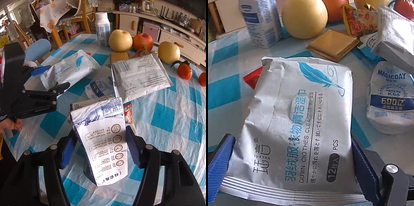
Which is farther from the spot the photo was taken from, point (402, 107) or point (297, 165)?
point (402, 107)
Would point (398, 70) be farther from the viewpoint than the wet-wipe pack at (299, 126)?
yes
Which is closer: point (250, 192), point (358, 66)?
point (250, 192)
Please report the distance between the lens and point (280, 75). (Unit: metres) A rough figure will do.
0.14 meters
